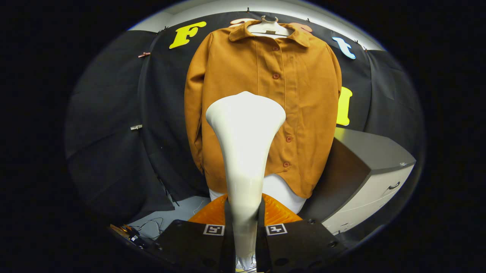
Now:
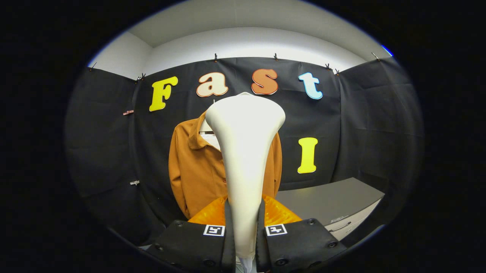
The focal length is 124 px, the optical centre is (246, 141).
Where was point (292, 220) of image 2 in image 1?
on the gripper
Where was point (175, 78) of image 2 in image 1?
[203, 22]
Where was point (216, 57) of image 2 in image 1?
[249, 9]
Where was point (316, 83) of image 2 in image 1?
[348, 47]
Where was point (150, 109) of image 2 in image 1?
[170, 47]
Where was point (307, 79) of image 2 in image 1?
[340, 41]
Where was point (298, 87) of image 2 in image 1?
[333, 44]
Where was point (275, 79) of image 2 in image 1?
[310, 32]
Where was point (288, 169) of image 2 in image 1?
hidden
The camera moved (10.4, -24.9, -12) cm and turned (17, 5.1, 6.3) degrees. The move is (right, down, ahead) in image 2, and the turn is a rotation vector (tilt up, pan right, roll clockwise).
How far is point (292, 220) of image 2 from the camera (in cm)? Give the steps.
Same point in image 1: it moves with the camera, so can't triangulate
Depth by eye ~ 7.6 cm
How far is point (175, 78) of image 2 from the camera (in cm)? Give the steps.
Same point in image 1: (203, 22)
Lens distortion: too large to triangulate
Depth by eye ~ 77.8 cm
